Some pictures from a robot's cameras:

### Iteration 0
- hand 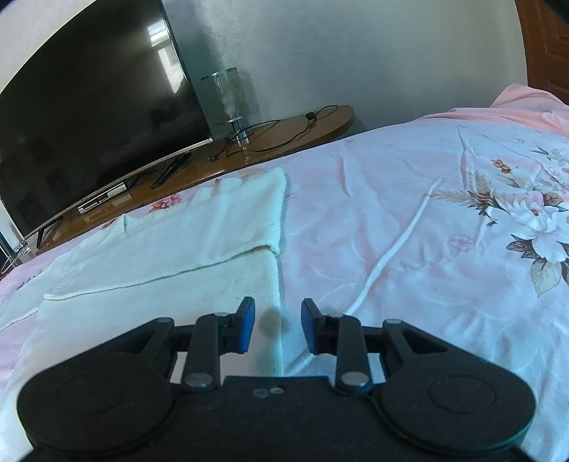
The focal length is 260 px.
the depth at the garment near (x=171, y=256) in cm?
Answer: 25.4

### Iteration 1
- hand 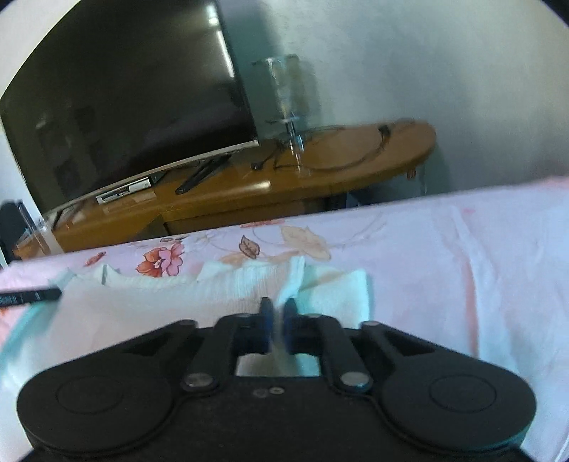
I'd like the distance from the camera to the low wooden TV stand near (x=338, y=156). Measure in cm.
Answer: 57.1
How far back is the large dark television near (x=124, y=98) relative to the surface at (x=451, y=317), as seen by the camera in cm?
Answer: 43.5
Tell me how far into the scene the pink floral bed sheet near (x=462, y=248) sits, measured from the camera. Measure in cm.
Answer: 15.9
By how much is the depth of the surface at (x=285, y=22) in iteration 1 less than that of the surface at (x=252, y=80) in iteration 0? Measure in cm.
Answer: 25.1
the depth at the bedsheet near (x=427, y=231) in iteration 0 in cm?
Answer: 18.6
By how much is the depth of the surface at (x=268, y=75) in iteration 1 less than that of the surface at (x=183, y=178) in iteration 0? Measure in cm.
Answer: 10.8
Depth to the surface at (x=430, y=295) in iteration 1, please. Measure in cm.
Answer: 14.0
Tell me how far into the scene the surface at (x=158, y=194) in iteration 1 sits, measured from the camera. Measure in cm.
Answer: 66.9
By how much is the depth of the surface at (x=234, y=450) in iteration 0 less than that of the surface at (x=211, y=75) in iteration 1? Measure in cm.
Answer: 47.9
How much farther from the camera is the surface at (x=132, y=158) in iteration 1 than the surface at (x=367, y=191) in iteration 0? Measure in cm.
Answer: 41.9
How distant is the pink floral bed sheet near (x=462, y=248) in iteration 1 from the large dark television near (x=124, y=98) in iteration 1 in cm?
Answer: 76.6
